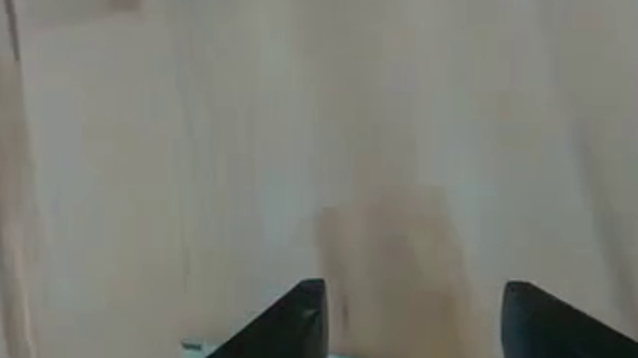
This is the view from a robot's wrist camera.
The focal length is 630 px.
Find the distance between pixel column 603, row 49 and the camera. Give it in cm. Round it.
20 cm or so.

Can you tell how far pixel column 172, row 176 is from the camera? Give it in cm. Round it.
That's 21 cm.

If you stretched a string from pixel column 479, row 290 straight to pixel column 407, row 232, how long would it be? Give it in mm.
28 mm

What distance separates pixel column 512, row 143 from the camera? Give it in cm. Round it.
Pixel column 512, row 143 sits about 20 cm away.

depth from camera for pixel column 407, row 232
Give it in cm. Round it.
Pixel column 407, row 232 sits about 19 cm away.

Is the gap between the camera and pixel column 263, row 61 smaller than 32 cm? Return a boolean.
True

